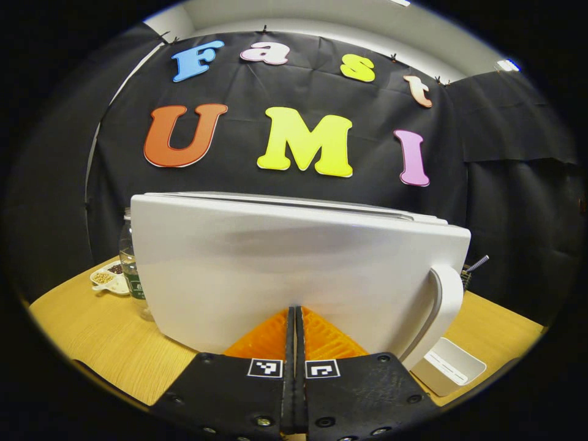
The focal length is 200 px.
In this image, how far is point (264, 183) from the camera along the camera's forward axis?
64.0 centimetres

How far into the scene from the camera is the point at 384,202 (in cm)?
67.1

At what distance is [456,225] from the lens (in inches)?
28.64

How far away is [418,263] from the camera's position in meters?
0.124

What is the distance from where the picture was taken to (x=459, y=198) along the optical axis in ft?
2.372

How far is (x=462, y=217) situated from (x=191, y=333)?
1.147m

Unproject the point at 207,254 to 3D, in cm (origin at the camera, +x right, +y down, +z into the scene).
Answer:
(-6.6, 2.9, 13.8)

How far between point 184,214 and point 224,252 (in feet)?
0.153

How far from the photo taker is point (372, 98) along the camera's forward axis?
0.666m

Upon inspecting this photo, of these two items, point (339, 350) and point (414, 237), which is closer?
point (339, 350)

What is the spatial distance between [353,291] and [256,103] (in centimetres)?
75.5

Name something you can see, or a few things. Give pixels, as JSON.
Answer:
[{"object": "glass jar", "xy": [128, 264]}]

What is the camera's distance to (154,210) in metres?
0.137

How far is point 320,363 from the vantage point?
6.5 centimetres

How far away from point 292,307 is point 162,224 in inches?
5.17

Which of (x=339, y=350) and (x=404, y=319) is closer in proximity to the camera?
(x=339, y=350)

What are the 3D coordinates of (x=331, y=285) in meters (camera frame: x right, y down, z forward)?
(0.027, 0.053, 0.133)

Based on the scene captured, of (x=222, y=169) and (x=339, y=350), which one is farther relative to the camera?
(x=222, y=169)
